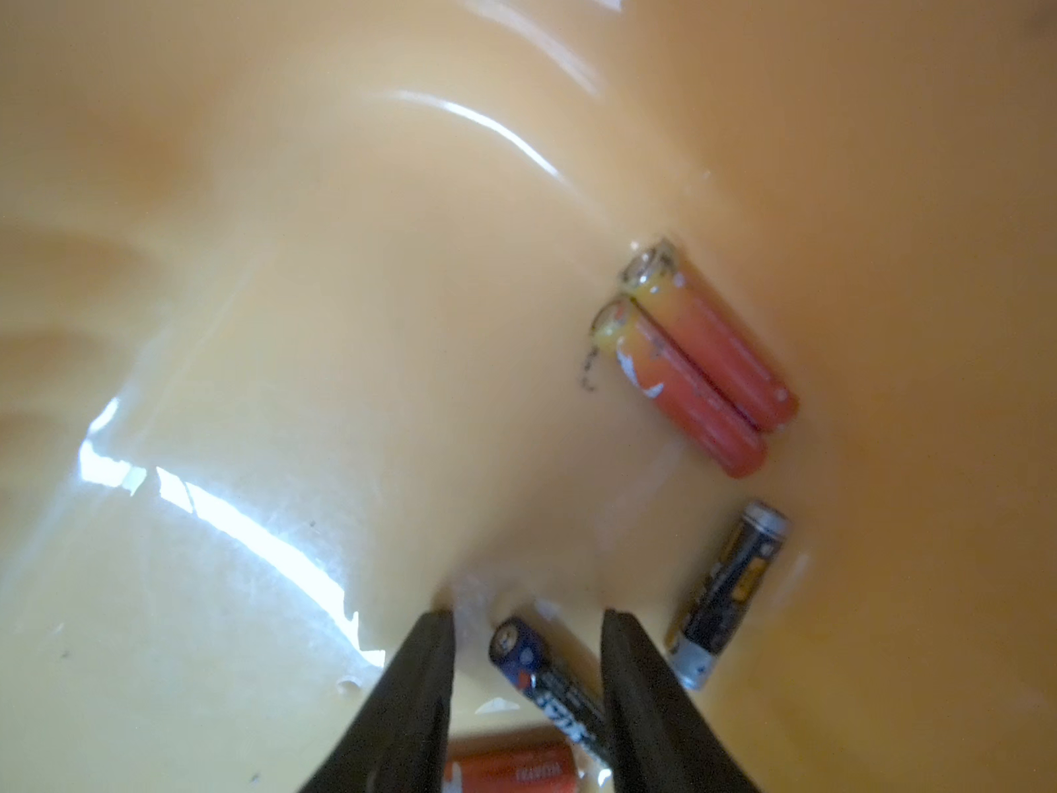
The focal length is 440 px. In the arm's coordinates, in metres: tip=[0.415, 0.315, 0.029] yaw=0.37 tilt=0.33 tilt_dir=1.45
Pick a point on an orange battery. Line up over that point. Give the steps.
Orange battery: pixel (665, 285)
Spot straight below the gripper: (528, 641)
Error right in the image ≈ 0.024 m
Error up in the image ≈ 0.069 m
Image right, in the arm's axes = (cos(yaw), sin(yaw)) = (cos(0.37), sin(0.37)) = (0.932, 0.362)
Image up, in the arm's axes = (-sin(yaw), cos(yaw)) = (-0.362, 0.932)
Move = error right × image right + error up × image up = 0.024 × (0.932, 0.362) + 0.069 × (-0.362, 0.932) = (-0.003, 0.073) m
Target = tip + move = (0.415, 0.315) + (-0.003, 0.073) = (0.412, 0.388) m
Distance to move = √((-0.003)² + 0.073²) = 0.073 m
Lined up already (within 0.02 m)? 0.073 ≥ 0.02, so no
